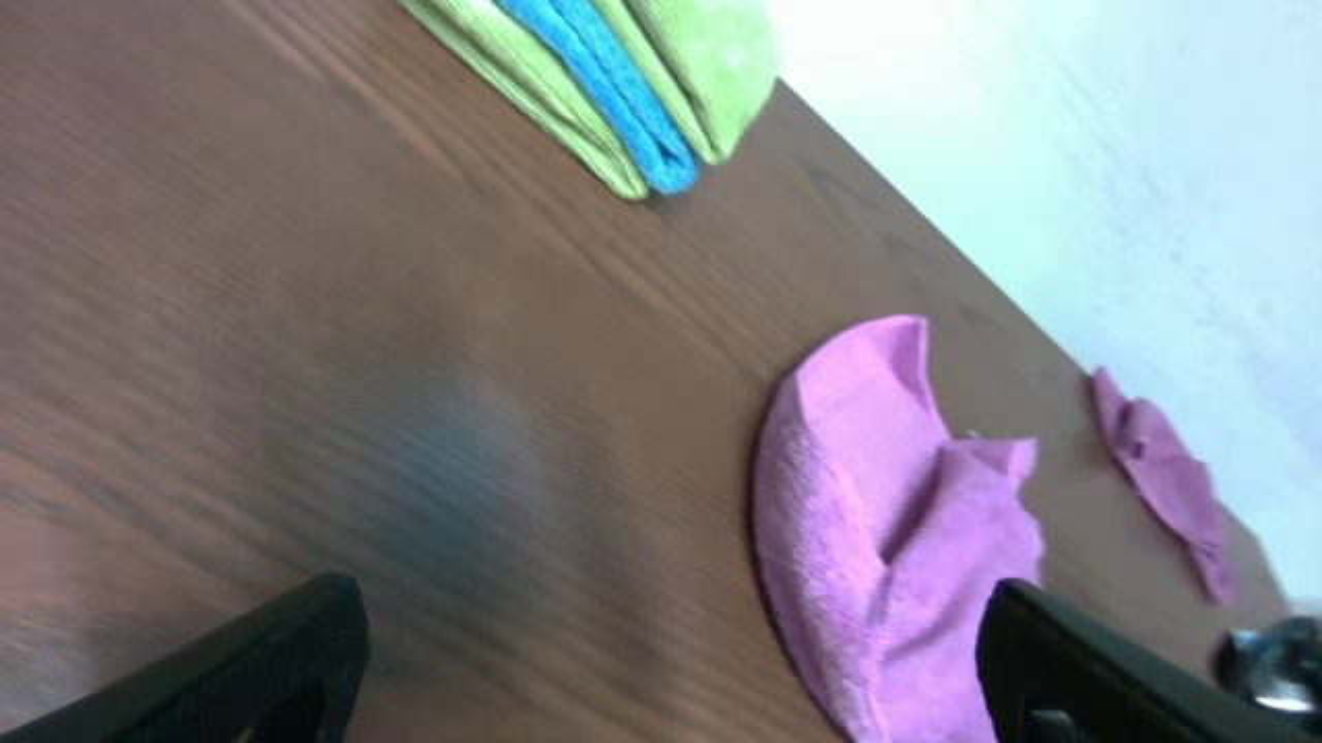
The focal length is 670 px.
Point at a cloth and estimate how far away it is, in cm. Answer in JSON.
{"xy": [1168, 475], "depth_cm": 70.0}
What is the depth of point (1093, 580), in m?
0.507
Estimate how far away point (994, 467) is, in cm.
37.4
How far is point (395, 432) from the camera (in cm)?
21.7
